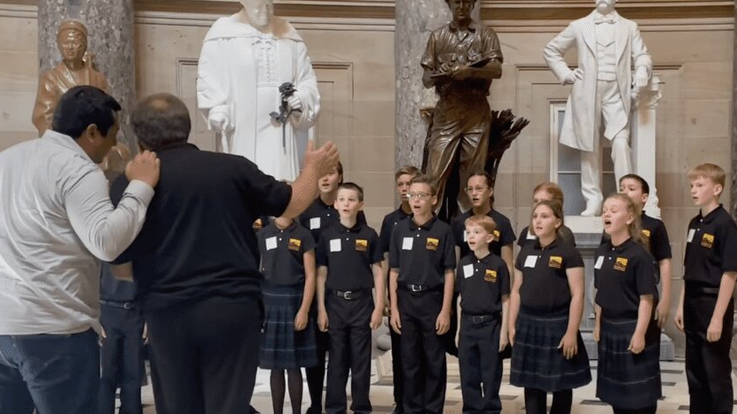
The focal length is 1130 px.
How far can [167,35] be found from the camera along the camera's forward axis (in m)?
11.2

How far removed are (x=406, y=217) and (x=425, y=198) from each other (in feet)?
1.40

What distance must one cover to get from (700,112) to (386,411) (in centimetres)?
612

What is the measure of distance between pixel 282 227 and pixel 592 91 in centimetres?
434

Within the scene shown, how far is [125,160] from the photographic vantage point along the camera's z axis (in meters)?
7.12

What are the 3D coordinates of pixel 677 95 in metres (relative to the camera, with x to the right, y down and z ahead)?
(3.19, -1.15, 11.71)

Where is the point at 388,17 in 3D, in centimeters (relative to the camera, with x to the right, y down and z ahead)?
(20, -198, 1176)

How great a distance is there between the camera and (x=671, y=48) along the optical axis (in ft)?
38.5

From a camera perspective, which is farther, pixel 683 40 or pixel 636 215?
pixel 683 40

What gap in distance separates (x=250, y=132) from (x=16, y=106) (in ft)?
11.5

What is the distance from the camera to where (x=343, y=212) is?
638cm

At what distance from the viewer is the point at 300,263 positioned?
6371 mm

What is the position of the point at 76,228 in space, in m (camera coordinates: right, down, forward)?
(-0.95, 0.07, 3.69)

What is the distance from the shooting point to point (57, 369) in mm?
3823

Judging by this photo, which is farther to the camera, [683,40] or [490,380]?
[683,40]

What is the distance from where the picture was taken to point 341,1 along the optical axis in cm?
1153

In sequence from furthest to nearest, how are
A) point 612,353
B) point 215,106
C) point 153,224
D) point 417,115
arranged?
1. point 417,115
2. point 215,106
3. point 612,353
4. point 153,224

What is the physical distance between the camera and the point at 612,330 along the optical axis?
5.73 meters

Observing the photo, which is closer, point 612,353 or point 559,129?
point 612,353

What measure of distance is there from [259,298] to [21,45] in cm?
778

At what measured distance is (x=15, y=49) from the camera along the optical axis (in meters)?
10.8

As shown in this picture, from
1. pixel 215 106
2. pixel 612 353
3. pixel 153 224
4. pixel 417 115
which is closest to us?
pixel 153 224

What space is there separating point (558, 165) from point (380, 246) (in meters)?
4.47
